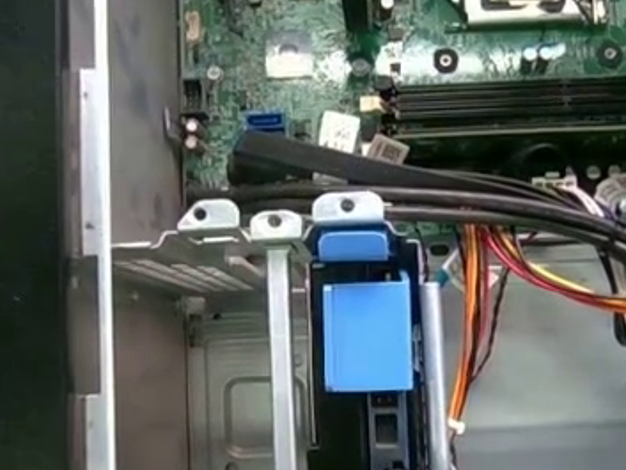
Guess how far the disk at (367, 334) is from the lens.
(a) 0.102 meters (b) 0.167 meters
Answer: b
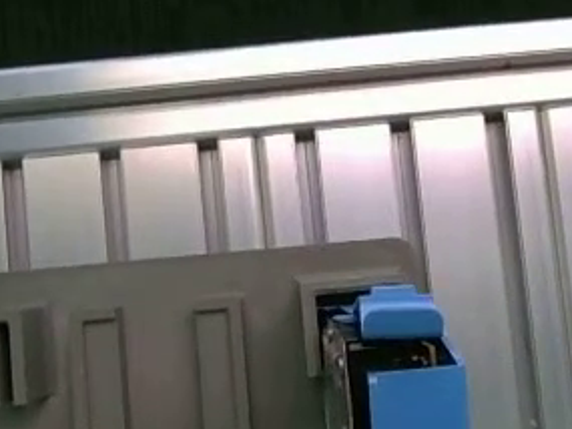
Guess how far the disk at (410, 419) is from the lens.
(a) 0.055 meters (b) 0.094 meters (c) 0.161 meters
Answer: c
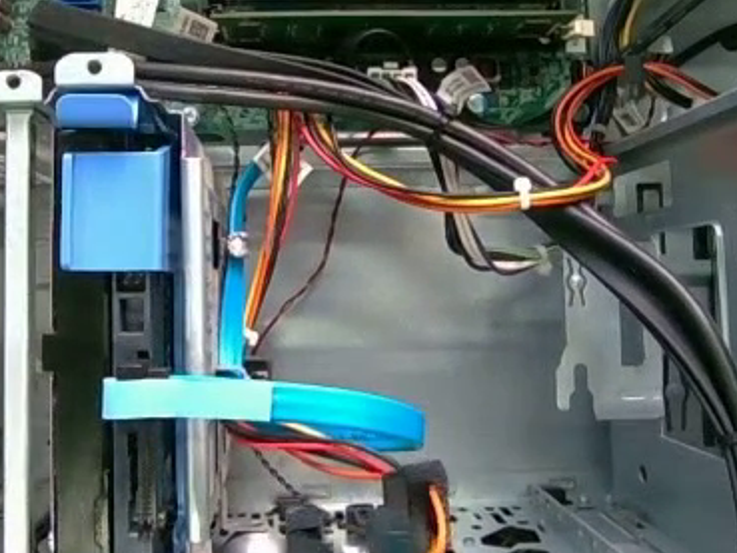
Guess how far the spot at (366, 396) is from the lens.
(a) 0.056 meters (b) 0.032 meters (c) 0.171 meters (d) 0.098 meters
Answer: c
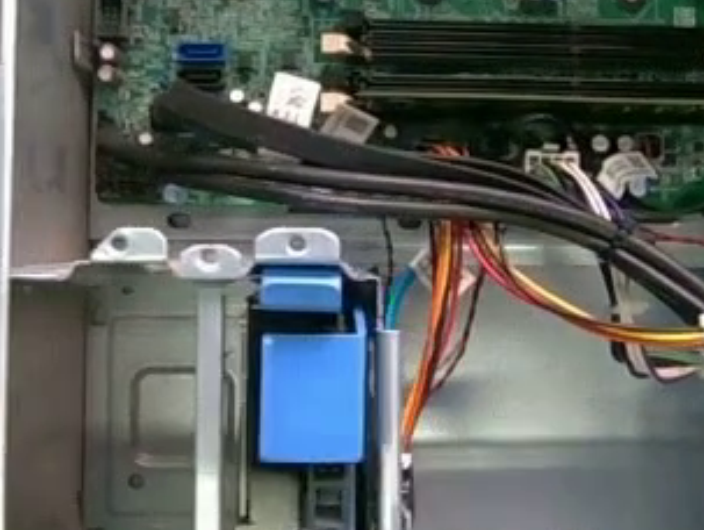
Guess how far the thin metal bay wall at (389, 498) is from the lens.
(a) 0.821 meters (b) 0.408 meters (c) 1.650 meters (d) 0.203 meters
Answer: d
